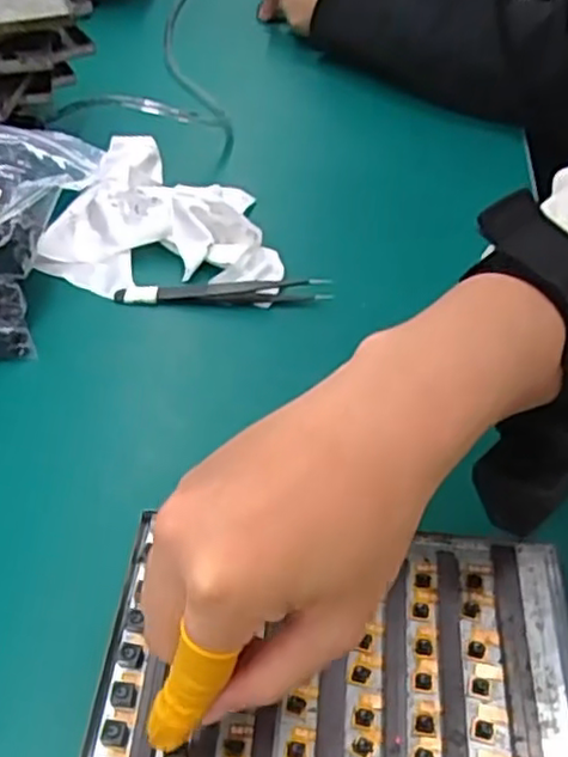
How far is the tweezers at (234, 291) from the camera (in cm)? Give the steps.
Edge pixels: (114, 294), (327, 292)
Physical size across the line of sight ~ 12.6 cm
Size in pixels = sqrt((327 - 114)**2 + (294 - 292)**2) = 213 px
Focal length ~ 760 px
Distance = focal length * physical size / size in pixels = 760 * 12.6 / 213 = 45.0 cm
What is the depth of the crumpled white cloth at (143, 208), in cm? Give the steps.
Edge pixels: (33, 262), (282, 262)
Physical size across the line of sight ~ 16.7 cm
Size in pixels = 282 - 33 = 249 px
Distance = focal length * physical size / size in pixels = 760 * 16.7 / 249 = 51.0 cm
